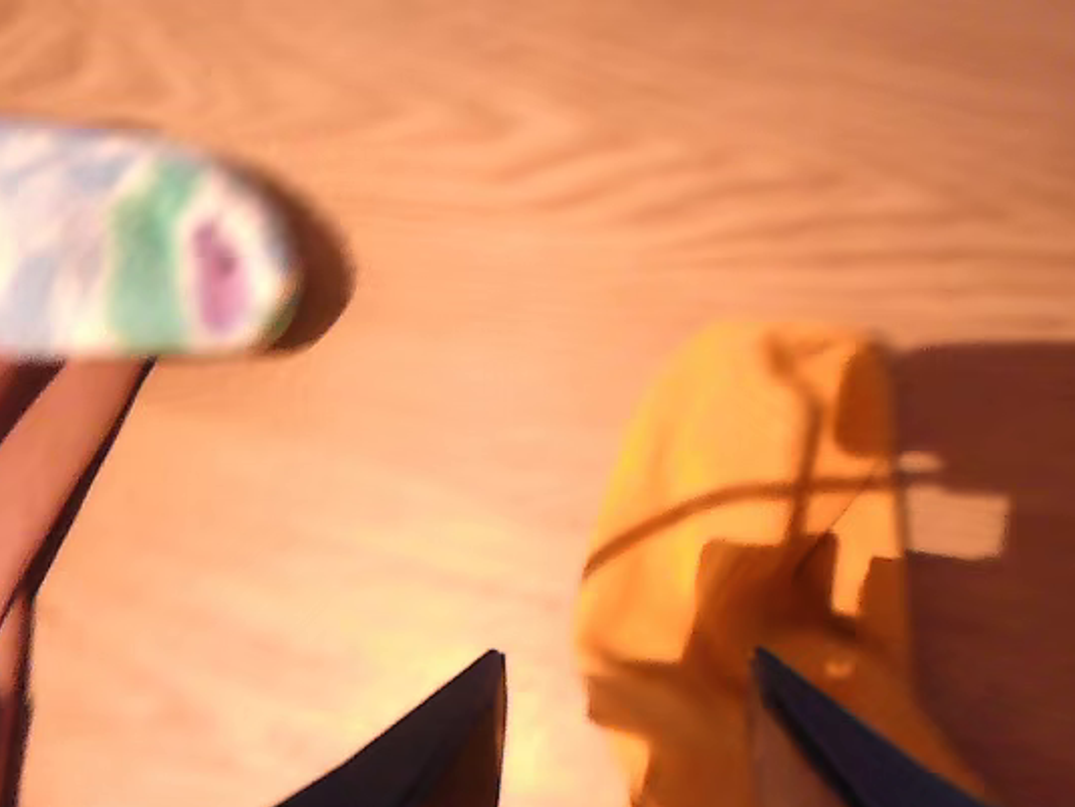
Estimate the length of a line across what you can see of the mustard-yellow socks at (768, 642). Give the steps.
Physical size ~ 8.1 cm
Endpoints: (584, 683), (908, 611)
Apparent size = sqrt((908 - 584)**2 + (683 - 611)**2) = 332 px
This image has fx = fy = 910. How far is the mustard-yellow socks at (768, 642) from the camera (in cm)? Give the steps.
Depth = focal length * physical size / apparent size = 910 * 8.1 / 332 = 22.2 cm
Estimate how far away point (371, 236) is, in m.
0.263
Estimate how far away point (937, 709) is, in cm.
23.0
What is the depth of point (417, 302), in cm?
25.9
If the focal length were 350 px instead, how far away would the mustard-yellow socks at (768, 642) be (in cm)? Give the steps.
Depth = focal length * physical size / apparent size = 350 * 8.1 / 332 = 8.5 cm
